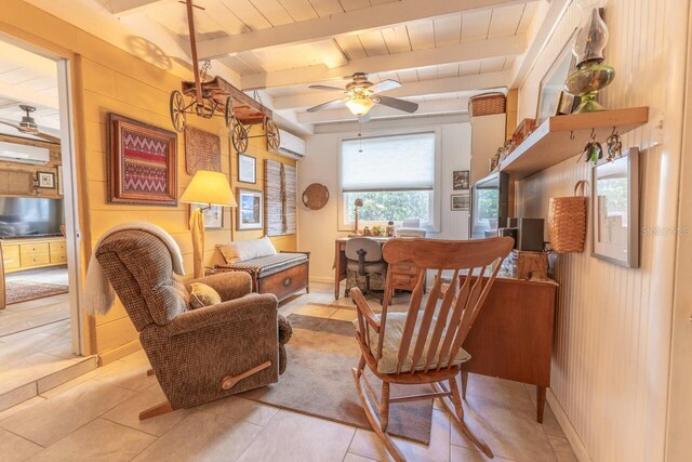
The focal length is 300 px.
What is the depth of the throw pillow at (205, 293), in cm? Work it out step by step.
Edge pixels: (189, 298), (221, 298)
Real size ≈ 20.4 cm
Size in the image = 221 - 189 = 32 px
Depth = focal length × real size / size in the image = 300 × 20.4 / 32 = 191.2 cm
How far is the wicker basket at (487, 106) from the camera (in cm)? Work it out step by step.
Edge pixels: (468, 106), (506, 102)
Real size ≈ 37.7 cm
Size in the image = √((506 - 468)² + (106 - 102)²) = 38 px
Depth = focal length × real size / size in the image = 300 × 37.7 / 38 = 297.6 cm
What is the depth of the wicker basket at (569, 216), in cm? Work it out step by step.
Edge pixels: (578, 180), (578, 253)
Real size ≈ 34.4 cm
Size in the image = 253 - 180 = 73 px
Depth = focal length × real size / size in the image = 300 × 34.4 / 73 = 141.4 cm
